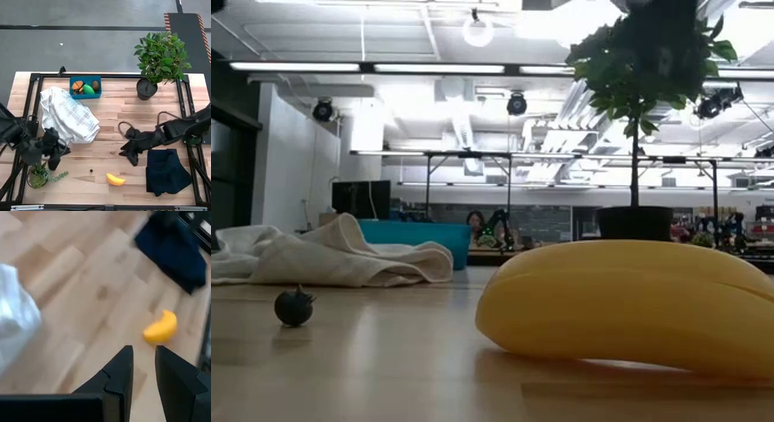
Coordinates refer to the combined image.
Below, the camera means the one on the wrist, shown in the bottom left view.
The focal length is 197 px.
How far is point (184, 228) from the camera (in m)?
0.507
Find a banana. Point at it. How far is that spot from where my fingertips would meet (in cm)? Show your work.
Where the fingertips would meet: at (147, 355), depth ~ 11.0 cm
Banana: at (160, 327), depth ~ 38.5 cm
Forward = object depth - fingertip depth = 38.5 - 11.0 = 27.5 cm
Right of the fingertips ~ 5.1 cm
Down from the fingertips ~ -0.7 cm
Distance = sqrt(forward**2 + right**2 + down**2) = sqrt(27.5**2 + 5.1**2 + (-0.7)**2) = 28.0 cm
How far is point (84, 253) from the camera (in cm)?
40.4
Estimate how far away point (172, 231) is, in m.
0.523
